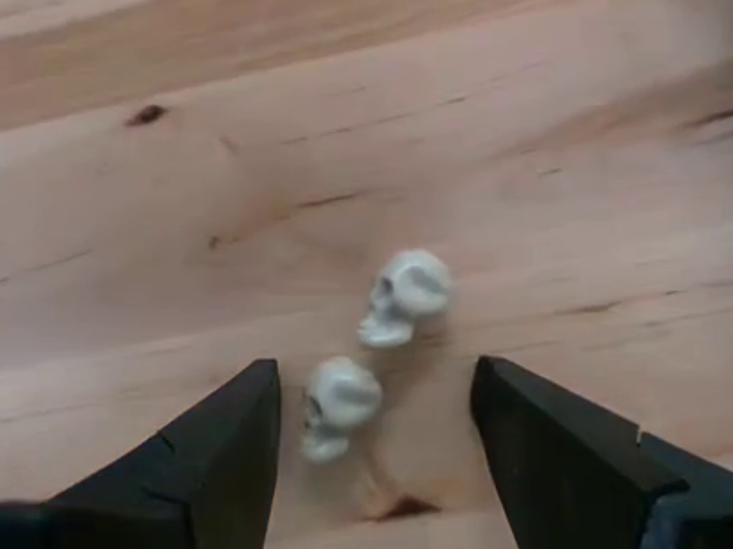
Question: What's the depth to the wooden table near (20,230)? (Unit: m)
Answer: 0.102

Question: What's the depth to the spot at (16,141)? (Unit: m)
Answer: 0.100

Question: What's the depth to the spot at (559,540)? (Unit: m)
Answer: 0.077

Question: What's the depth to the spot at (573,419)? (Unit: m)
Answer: 0.079

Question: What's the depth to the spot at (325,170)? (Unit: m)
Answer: 0.102

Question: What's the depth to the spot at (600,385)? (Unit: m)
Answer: 0.108

